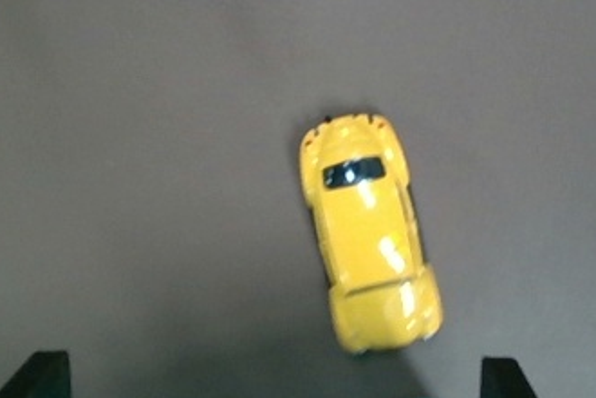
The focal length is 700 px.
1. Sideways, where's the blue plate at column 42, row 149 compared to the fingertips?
Not found
2. Hey, is the yellow beetle car at column 369, row 232 within 20 cm of your fingertips right now?
Yes
